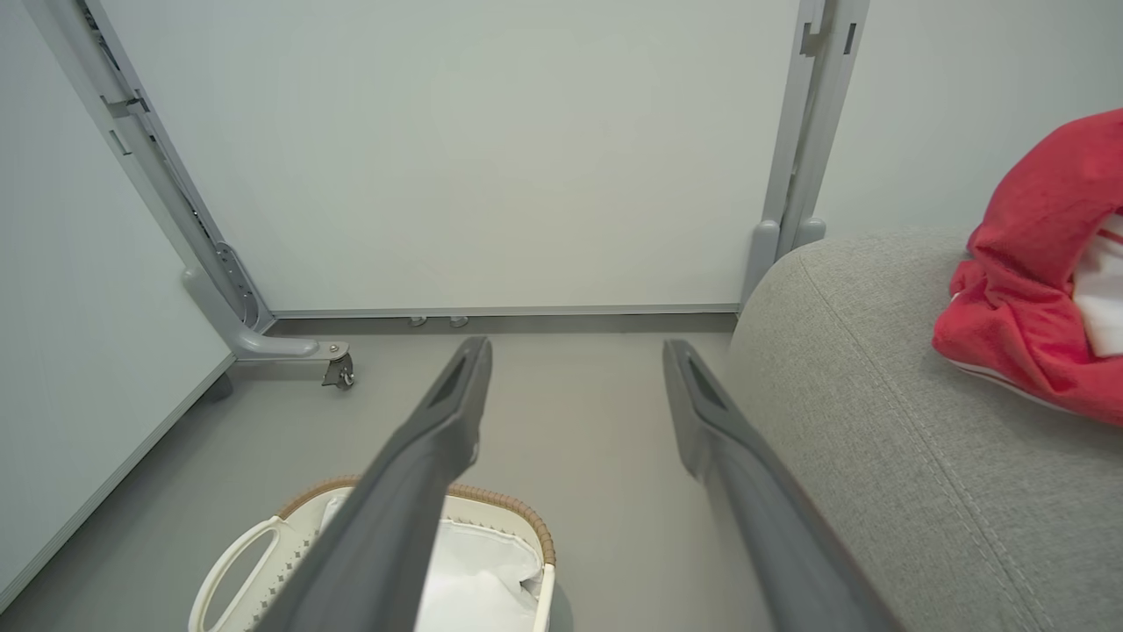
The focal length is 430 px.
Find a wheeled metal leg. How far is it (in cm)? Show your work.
Position in the image: (255, 348)
Edges: (194, 301), (352, 382)
Size in the image = √((352 - 194)² + (382 - 301)²) = 178 px
Real size ≈ 28.6 cm
Depth = focal length · real size / size in the image = 430 · 28.6 / 178 = 69.1 cm
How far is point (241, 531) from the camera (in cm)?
58.4
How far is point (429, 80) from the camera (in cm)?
60.4
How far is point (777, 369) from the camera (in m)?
0.374
